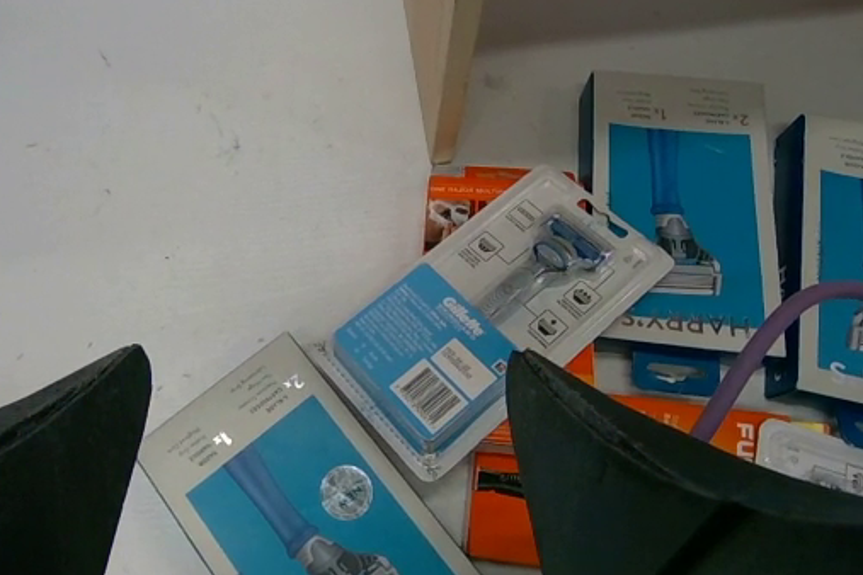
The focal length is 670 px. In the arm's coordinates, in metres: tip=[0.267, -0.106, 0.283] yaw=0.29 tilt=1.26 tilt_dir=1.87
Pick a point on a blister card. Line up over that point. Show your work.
Blister card: at (484, 318)
Spot straight below the gripper: (358, 471)
Gap right in the image ≈ 0.067 m
Gap up in the image ≈ 0.078 m
Image right, in the arm's axes = (cos(yaw), sin(yaw)) = (cos(0.29), sin(0.29)) = (0.958, 0.286)
Image up, in the arm's axes = (-sin(yaw), cos(yaw)) = (-0.286, 0.958)
Move = gap right × image right + gap up × image up = 0.067 × (0.958, 0.286) + 0.078 × (-0.286, 0.958) = (0.042, 0.094) m
New position = tip + move = (0.267, -0.106) + (0.042, 0.094) = (0.309, -0.012) m
Distance to move = √(0.042² + 0.094²) = 0.103 m
Lined up before the move (within 0.02 m)? 0.103 ≥ 0.02, so no
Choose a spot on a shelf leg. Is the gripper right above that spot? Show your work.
Shelf leg: at (450, 4)
Spot straight below the gripper: (358, 471)
Gap right in the image ≈ 0.046 m
Gap up in the image ≈ 0.214 m
Image right, in the arm's axes = (cos(yaw), sin(yaw)) = (cos(0.29), sin(0.29)) = (0.958, 0.286)
Image up, in the arm's axes = (-sin(yaw), cos(yaw)) = (-0.286, 0.958)
Move = gap right × image right + gap up × image up = 0.046 × (0.958, 0.286) + 0.214 × (-0.286, 0.958) = (-0.017, 0.218) m
New position = tip + move = (0.267, -0.106) + (-0.017, 0.218) = (0.250, 0.112) m
Distance to move = √((-0.017)² + 0.218²) = 0.219 m
Lined up (within 0.02 m)? 0.219 ≥ 0.02, so no
